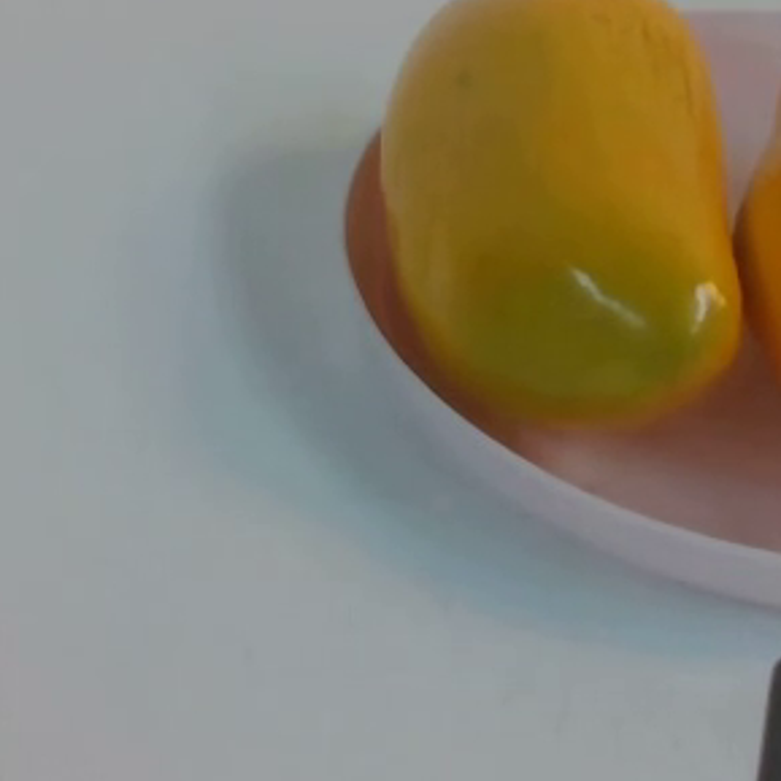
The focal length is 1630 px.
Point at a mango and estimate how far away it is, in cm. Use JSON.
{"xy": [552, 139], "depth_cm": 28.6}
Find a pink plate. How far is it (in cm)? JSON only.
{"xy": [731, 501], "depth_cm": 29.4}
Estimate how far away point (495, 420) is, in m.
0.305
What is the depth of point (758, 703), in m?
0.264
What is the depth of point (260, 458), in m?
0.311
